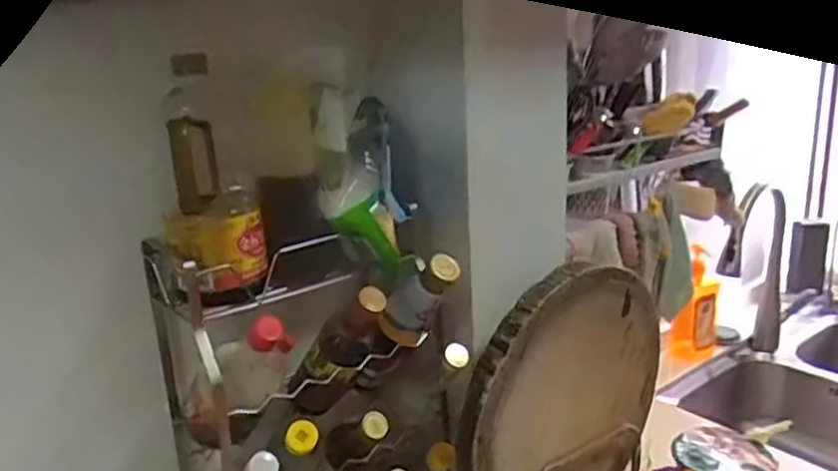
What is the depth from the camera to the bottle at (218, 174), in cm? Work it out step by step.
Opposite edges: (188, 52), (223, 290)
Real size parallel to the image plane ≈ 25.4 cm
Apparent size = √((223 - 188)² + (290 - 52)²) = 241 px
Focal length ≈ 680 px
Depth = focal length × real size / apparent size = 680 × 25.4 / 241 = 71.7 cm
